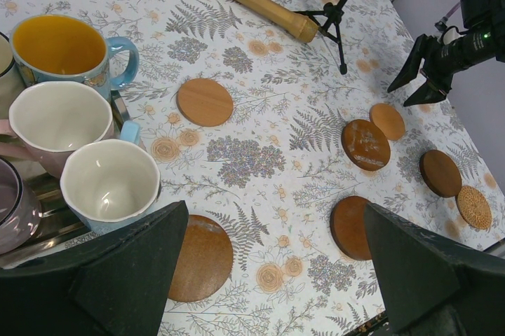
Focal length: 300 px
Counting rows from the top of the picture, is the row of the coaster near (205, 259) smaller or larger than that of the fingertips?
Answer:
larger
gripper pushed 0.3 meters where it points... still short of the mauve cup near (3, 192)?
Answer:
no
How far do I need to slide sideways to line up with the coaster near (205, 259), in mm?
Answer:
left 92 millimeters
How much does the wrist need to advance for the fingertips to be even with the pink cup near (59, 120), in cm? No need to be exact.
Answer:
17 centimeters
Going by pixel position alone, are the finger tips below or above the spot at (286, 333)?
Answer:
above
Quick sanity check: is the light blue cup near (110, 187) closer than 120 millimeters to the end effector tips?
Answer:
no
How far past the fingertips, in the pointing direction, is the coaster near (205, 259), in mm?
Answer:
82 millimeters
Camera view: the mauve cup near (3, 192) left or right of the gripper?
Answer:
left
